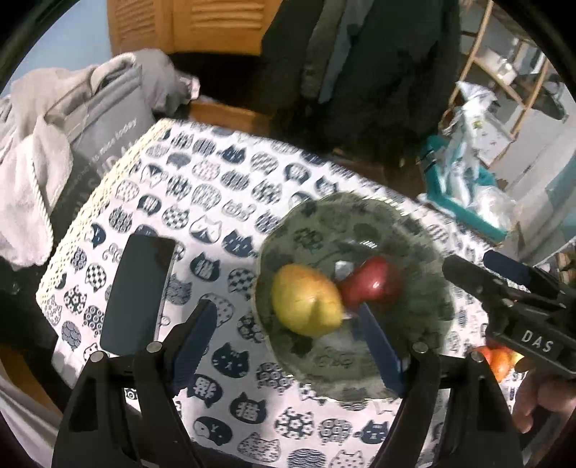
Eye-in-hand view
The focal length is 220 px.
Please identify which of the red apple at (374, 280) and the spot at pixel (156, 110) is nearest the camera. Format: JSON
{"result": "red apple at (374, 280)"}

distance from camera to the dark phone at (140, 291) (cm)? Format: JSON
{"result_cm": 21.4}

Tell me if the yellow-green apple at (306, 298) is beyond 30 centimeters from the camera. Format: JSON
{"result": false}

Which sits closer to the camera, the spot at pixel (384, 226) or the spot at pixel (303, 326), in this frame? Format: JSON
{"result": "spot at pixel (303, 326)"}

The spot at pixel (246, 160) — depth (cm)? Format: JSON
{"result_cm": 32.1}

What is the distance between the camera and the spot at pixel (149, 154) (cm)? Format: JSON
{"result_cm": 29.6}

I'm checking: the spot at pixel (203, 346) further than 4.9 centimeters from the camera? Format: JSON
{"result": true}

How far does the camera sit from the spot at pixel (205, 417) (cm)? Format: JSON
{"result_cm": 16.2}

